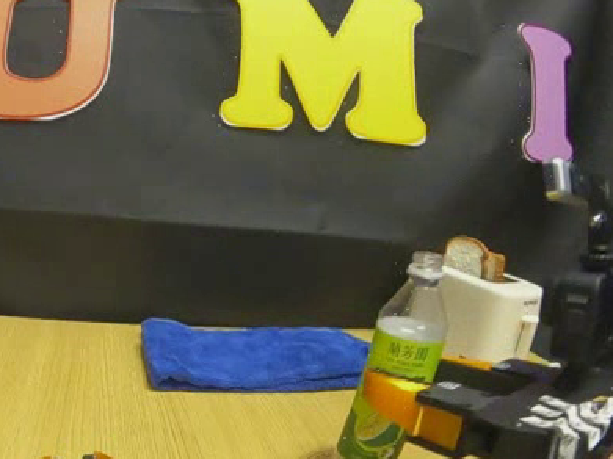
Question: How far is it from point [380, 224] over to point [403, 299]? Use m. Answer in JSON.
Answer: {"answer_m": 0.415}

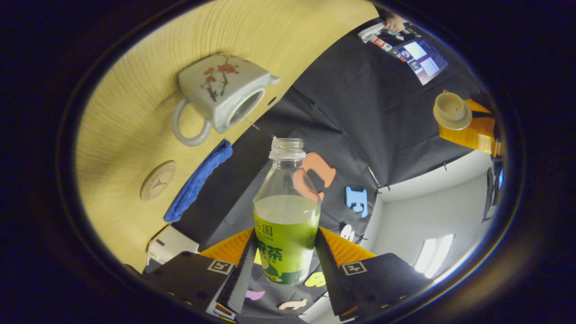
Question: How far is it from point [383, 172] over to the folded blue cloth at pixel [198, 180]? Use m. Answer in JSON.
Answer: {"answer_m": 1.635}

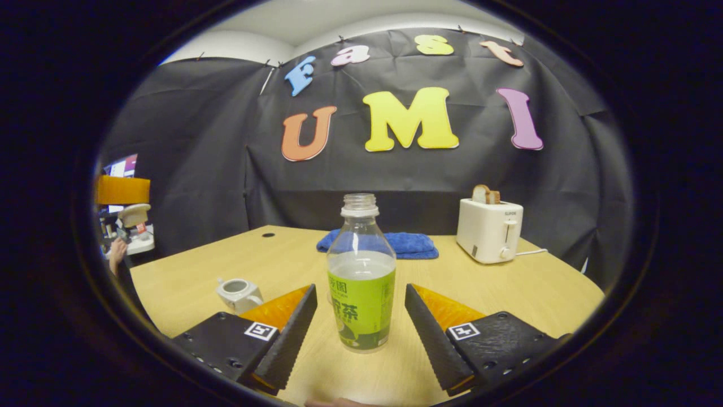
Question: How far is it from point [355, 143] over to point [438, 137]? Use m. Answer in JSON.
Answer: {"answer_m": 0.338}

